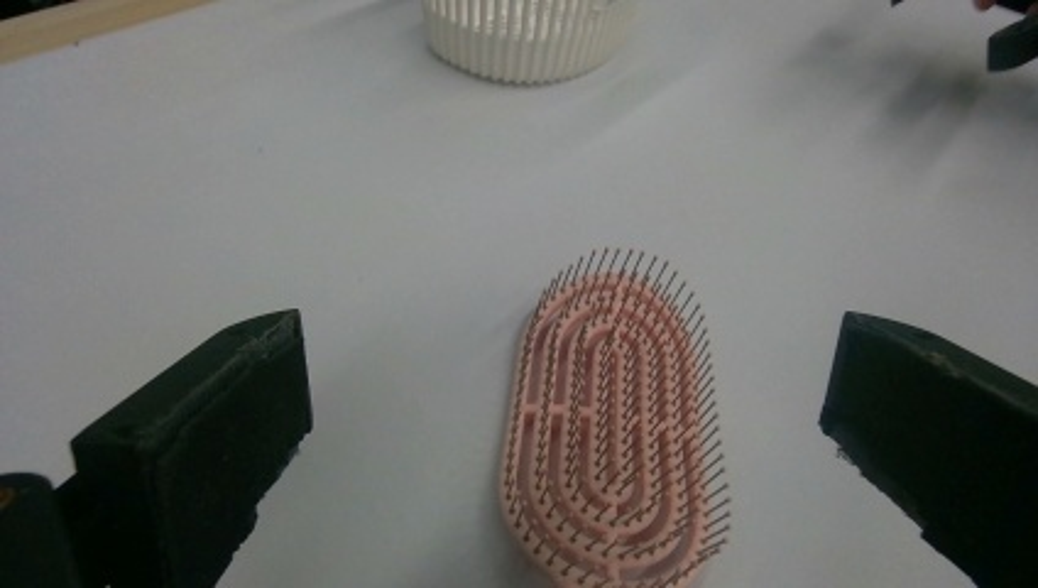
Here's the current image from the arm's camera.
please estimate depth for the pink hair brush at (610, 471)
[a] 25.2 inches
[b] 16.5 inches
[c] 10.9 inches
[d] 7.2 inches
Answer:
d
